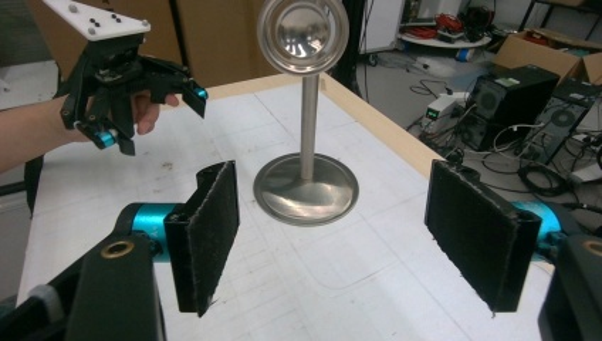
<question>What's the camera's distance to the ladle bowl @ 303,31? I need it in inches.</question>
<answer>11.5 in</answer>
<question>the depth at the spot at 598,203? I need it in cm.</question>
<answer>128.6 cm</answer>
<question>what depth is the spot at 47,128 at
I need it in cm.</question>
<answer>37.6 cm</answer>
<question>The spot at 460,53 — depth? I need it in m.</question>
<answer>2.490 m</answer>
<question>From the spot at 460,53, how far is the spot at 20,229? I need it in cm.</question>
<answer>297.1 cm</answer>
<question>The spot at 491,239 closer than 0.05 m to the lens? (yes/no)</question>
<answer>no</answer>
